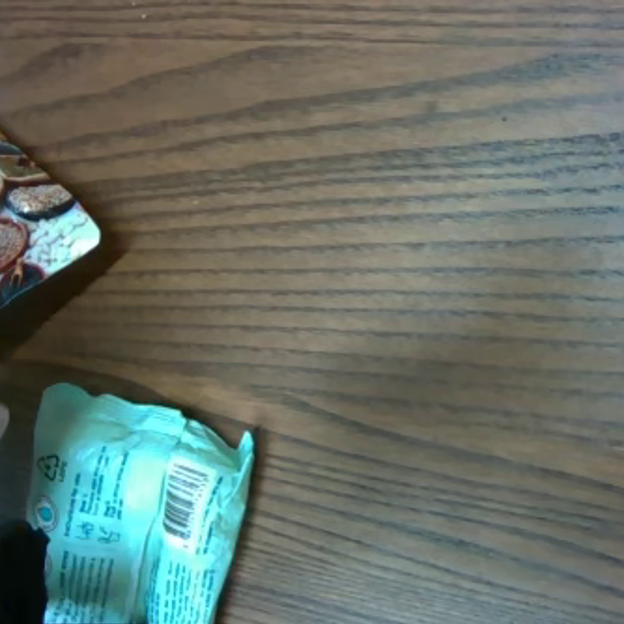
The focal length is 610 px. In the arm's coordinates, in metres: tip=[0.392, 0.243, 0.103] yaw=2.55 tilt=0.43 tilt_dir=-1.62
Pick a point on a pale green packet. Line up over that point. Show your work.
Pale green packet: at (139, 486)
Spot straight below the gripper: (442, 419)
Error right in the image ≈ -0.101 m
Error up in the image ≈ -0.025 m
Image right, in the arm's axes = (cos(yaw), sin(yaw)) = (cos(2.55), sin(2.55)) = (-0.830, 0.558)
Image up, in the arm's axes = (-sin(yaw), cos(yaw)) = (-0.558, -0.830)
Move = error right × image right + error up × image up = -0.101 × (-0.830, 0.558) + (-0.025) × (-0.558, -0.830) = (0.098, -0.036) m
Target = tip + move = (0.392, 0.243) + (0.098, -0.036) = (0.490, 0.207) m
Length of the move = √(0.098² + (-0.036)²) = 0.104 m
Lined up before the move (within 0.02 m)? 0.104 ≥ 0.02, so no
